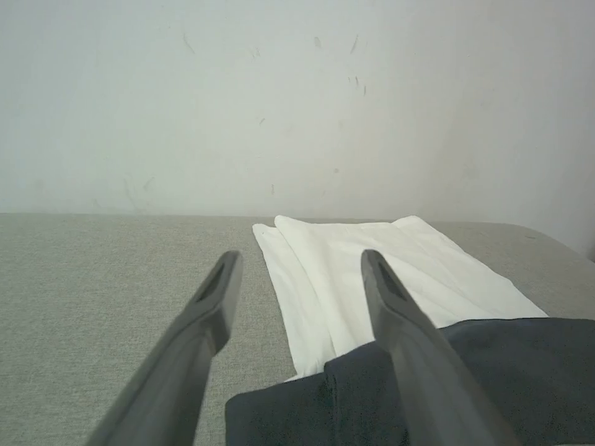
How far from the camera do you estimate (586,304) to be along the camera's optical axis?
346 mm

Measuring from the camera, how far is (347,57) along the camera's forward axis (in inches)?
19.48

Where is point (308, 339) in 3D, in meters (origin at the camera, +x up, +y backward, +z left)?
(-0.095, -0.249, -0.009)

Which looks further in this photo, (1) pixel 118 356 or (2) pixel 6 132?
(2) pixel 6 132

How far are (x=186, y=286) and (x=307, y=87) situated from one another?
382mm

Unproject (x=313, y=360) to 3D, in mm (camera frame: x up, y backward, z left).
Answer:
(-104, -231, -12)

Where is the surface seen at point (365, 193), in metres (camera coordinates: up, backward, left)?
(0.062, -0.642, -0.144)

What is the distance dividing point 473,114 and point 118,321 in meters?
0.668

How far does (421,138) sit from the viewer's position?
0.593 meters

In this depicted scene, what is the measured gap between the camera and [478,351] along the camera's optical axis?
24.4cm

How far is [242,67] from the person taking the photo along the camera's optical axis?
48.0 centimetres

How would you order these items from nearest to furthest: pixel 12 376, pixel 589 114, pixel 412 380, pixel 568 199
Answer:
pixel 412 380 → pixel 12 376 → pixel 589 114 → pixel 568 199

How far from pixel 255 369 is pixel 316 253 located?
155 millimetres

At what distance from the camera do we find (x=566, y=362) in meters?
0.241

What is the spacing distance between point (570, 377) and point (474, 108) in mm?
513

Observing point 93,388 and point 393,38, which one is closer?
point 93,388

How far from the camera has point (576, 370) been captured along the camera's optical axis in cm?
23.4

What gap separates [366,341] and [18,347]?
265 millimetres

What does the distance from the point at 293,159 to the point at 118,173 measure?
309mm

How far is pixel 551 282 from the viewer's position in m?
0.378

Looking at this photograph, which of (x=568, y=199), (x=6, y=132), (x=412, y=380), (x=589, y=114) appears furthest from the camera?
(x=568, y=199)

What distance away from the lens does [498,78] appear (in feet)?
1.804

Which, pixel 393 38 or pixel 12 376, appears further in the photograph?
pixel 393 38
